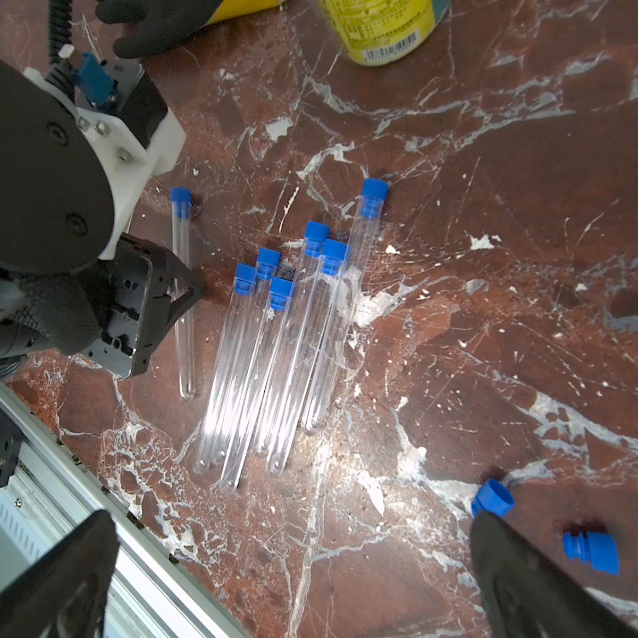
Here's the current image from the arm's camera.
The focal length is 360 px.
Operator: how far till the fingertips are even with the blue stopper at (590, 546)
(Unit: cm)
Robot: 5.0
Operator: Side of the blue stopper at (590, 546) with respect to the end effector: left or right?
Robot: right
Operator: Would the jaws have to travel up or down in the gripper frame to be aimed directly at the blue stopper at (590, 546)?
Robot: down
